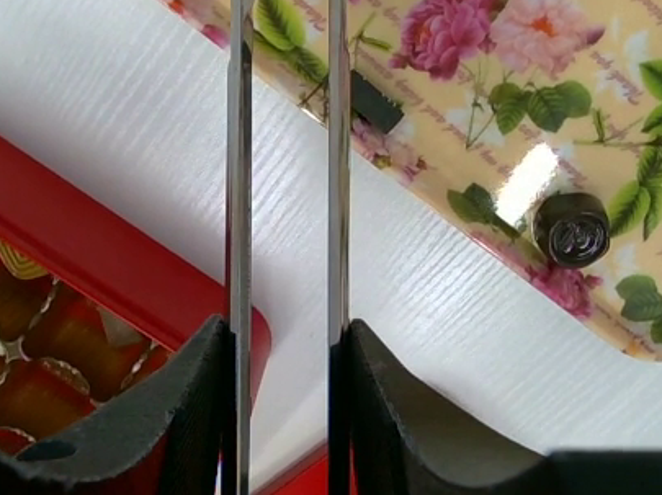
Looking at this photo directly, which side of the picture is the floral tray @ column 599, row 28 on, left or right?
(A) right
(B) left
=> (A) right
Which way, right or left, should the robot turn its wrist to bring the floral tray @ column 599, row 28 to the middle of the picture?
(A) right
(B) left
=> (A) right
